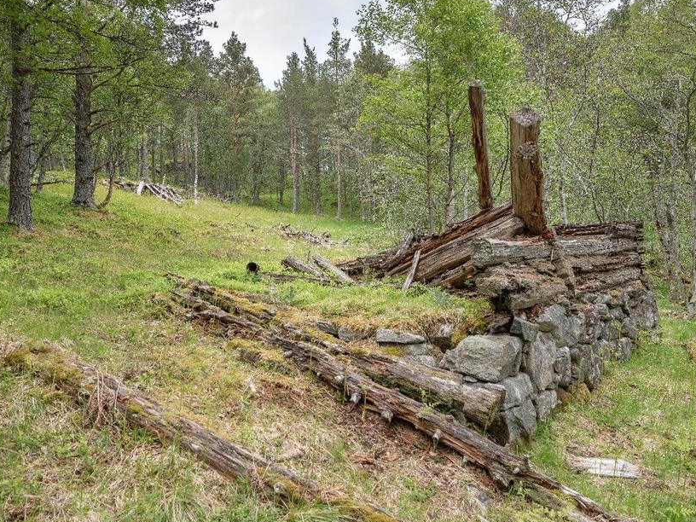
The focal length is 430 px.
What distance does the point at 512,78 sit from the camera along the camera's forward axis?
1368 cm

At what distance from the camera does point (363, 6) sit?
12528 mm

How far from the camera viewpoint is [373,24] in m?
12.6

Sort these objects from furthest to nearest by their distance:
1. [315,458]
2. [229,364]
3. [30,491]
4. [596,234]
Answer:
[596,234] > [229,364] > [315,458] > [30,491]

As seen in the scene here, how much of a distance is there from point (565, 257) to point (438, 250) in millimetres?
2107

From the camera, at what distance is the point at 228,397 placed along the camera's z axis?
469cm

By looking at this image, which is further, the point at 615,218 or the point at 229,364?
the point at 615,218

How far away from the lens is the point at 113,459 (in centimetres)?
351

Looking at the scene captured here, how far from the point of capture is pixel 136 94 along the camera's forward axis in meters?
15.6

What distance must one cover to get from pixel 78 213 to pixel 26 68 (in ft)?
21.1

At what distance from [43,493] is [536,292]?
5664mm

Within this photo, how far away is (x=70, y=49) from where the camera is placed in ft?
36.4

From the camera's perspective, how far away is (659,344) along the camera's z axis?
960 centimetres

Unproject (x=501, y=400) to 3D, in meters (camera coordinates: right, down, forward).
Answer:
(1.75, 1.59, 4.88)

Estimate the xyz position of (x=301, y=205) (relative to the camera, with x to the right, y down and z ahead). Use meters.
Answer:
(-5.11, -6.13, 47.70)

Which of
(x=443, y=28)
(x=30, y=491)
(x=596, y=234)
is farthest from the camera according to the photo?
(x=443, y=28)

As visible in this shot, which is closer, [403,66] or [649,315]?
[649,315]

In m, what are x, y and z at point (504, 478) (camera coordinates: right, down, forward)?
(1.50, 2.08, 4.09)

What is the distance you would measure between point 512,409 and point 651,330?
6.91 meters

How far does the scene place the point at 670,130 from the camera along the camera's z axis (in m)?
12.8

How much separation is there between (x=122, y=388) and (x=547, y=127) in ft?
49.5

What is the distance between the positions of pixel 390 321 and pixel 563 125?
14.5 m

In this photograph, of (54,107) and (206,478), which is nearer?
(206,478)
